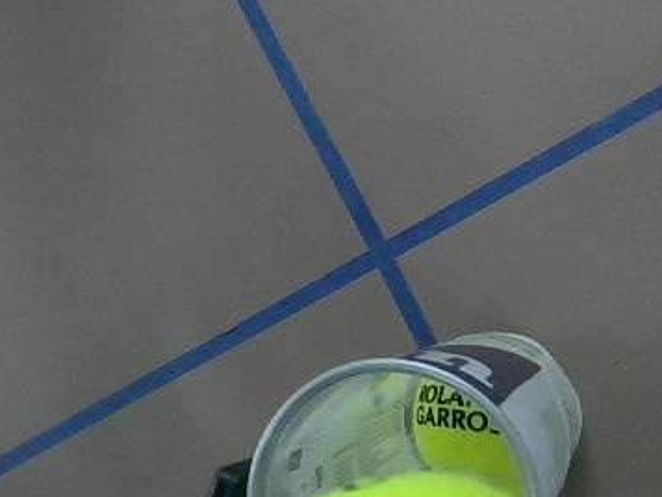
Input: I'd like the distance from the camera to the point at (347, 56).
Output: That's 0.445 m.
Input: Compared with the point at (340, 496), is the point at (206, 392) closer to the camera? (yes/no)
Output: No
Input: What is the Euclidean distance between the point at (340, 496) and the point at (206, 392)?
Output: It's about 0.324 m.
